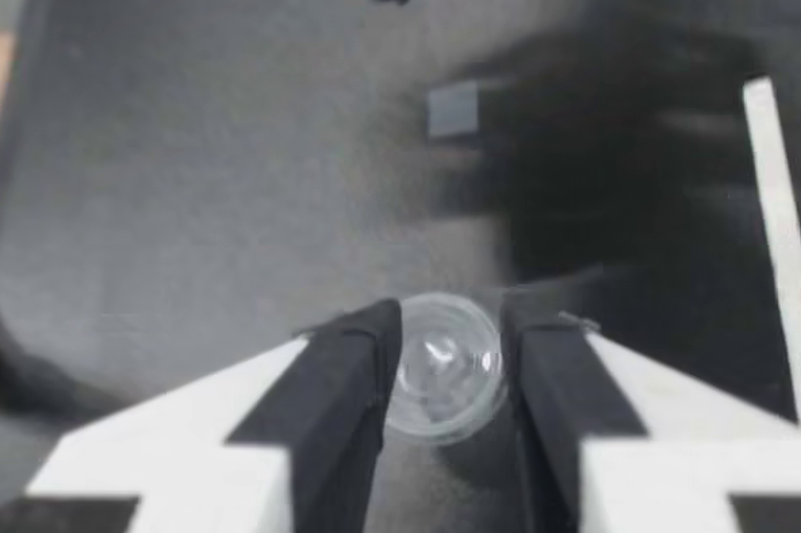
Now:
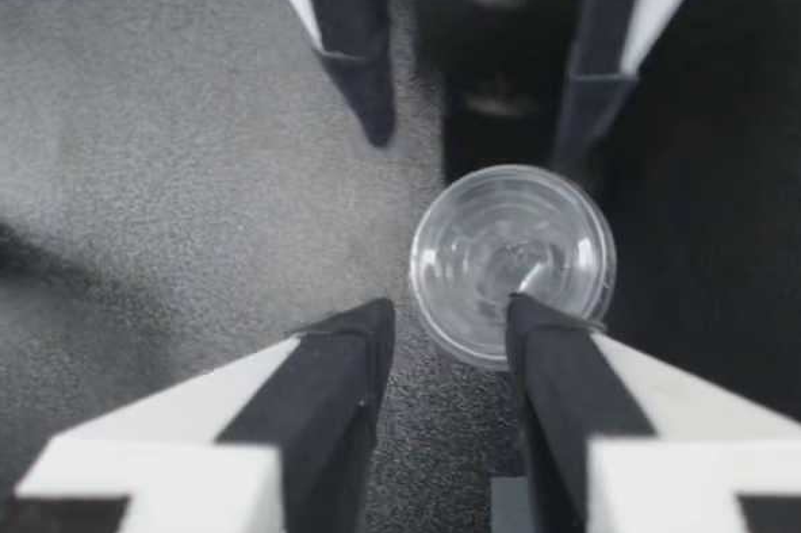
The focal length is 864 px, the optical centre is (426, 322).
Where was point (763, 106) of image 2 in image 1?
[628, 248]
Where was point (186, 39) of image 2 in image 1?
[199, 218]
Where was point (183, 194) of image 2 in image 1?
[193, 333]
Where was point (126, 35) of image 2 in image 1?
[154, 217]
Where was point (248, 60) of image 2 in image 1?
[246, 231]
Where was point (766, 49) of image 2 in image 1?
[628, 207]
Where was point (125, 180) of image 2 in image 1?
[148, 325]
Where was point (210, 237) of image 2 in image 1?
[213, 365]
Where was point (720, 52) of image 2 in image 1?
[595, 210]
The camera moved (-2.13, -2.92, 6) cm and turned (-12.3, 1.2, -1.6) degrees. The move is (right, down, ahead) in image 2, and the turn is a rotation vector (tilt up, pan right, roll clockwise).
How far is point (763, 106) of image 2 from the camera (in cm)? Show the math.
Match in image 1: (628, 248)
Lens distortion: small
Without the rotation = (628, 248) rotated by (12.3, -1.2, 1.6) degrees = (622, 61)
Disparity in x = 622 - 763 = -141 px
Pixels from centre = 622 - 426 = 196 px
Depth = (focal length * move right - pixels from centre * move ahead) / disparity = (864 * (-2.13) - 196 * 6) / (-141) = (-1840.32 - 1176) / (-141) = -3016.32 / (-141) = 21.4 cm
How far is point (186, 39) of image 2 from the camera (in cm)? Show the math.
Match in image 1: (199, 218)
Lens distortion: small
Without the rotation = (199, 218) rotated by (12.3, -1.2, 1.6) degrees = (173, 13)
Disparity in y = 13 - 39 = -26 px
Pixels from centre = 13 - 322 = -309 px
Depth = (focal length * move down - pixels from centre * move ahead) / disparity = (864 * (-2.92) - (-309) * 6) / (-26) = (-2522.88 - (-1854)) / (-26) = -668.88 / (-26) = 25.7 cm
